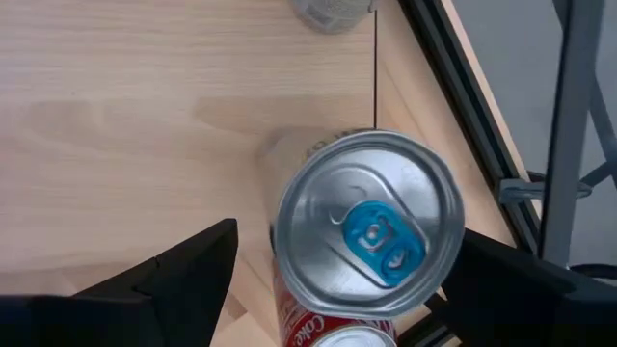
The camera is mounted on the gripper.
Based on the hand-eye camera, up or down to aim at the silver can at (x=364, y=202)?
up
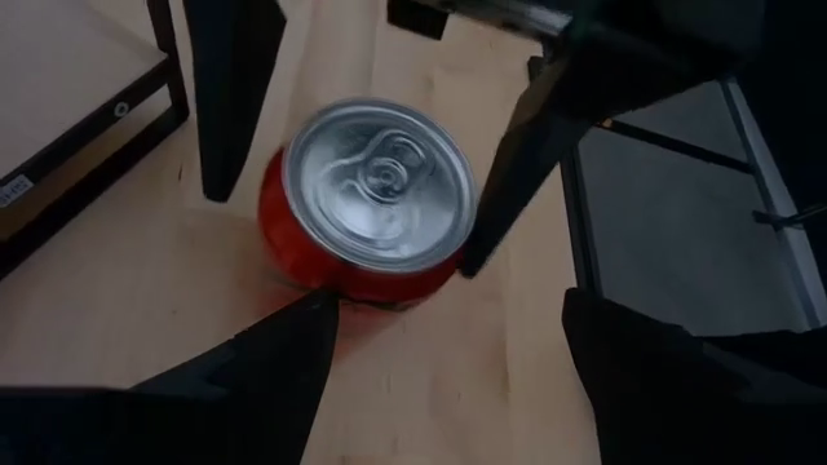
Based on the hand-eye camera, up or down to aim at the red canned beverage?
up
